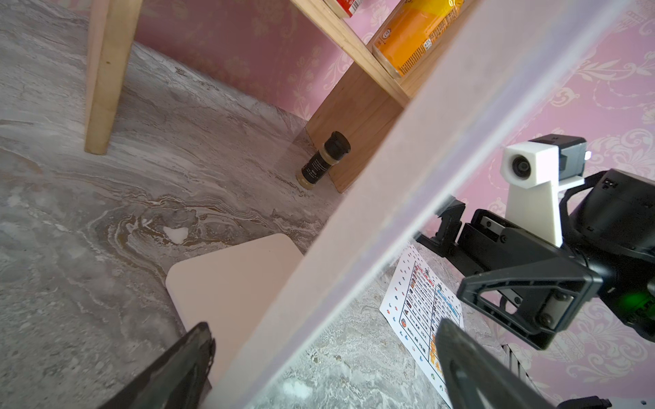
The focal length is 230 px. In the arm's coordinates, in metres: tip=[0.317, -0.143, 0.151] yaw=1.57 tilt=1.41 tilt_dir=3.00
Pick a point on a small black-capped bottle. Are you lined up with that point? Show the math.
Small black-capped bottle: pixel (335, 148)
Going straight down, the gripper lands at: (196, 403)
Error right in the image ≈ 0.061 m
Error up in the image ≈ 0.300 m
Image right, in the arm's axes = (cos(yaw), sin(yaw)) = (cos(1.57), sin(1.57)) = (0.001, 1.000)
Image up, in the arm's axes = (-sin(yaw), cos(yaw)) = (-1.000, 0.001)
Move = error right × image right + error up × image up = 0.061 × (0.001, 1.000) + 0.300 × (-1.000, 0.001) = (-0.300, 0.061) m
New position = tip + move = (0.317, -0.143) + (-0.300, 0.061) = (0.017, -0.082) m
Distance to move = √((-0.300)² + 0.061²) = 0.306 m
Lined up (within 0.02 m)? 0.306 ≥ 0.02, so no
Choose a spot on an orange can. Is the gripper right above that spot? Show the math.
Orange can: pixel (424, 17)
Going straight down, the gripper lands at: (196, 403)
Error right in the image ≈ 0.042 m
Error up in the image ≈ 0.321 m
Image right, in the arm's axes = (cos(yaw), sin(yaw)) = (cos(1.57), sin(1.57)) = (0.001, 1.000)
Image up, in the arm's axes = (-sin(yaw), cos(yaw)) = (-1.000, 0.001)
Move = error right × image right + error up × image up = 0.042 × (0.001, 1.000) + 0.321 × (-1.000, 0.001) = (-0.321, 0.042) m
New position = tip + move = (0.317, -0.143) + (-0.321, 0.042) = (-0.004, -0.101) m
Distance to move = √((-0.321)² + 0.042²) = 0.324 m
Lined up (within 0.02 m)? 0.324 ≥ 0.02, so no
